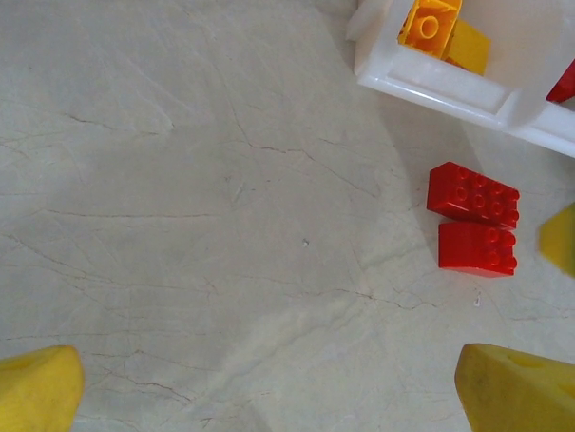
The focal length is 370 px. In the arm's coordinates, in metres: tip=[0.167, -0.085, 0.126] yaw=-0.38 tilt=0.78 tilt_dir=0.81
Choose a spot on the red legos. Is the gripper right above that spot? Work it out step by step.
Red legos: at (472, 193)
Going straight down, the gripper lands at: (192, 344)
Gap right in the picture ≈ 0.184 m
Gap up in the picture ≈ 0.094 m
Picture right, in the arm's axes = (cos(yaw), sin(yaw)) = (cos(-0.38), sin(-0.38)) = (0.929, -0.371)
Picture up, in the arm's axes = (-sin(yaw), cos(yaw)) = (0.371, 0.929)
Move = gap right × picture right + gap up × picture up = 0.184 × (0.929, -0.371) + 0.094 × (0.371, 0.929) = (0.206, 0.019) m
New position = tip + move = (0.167, -0.085) + (0.206, 0.019) = (0.373, -0.066) m
Distance to move = √(0.206² + 0.019²) = 0.207 m
Lined up (within 0.02 m)? 0.207 ≥ 0.02, so no
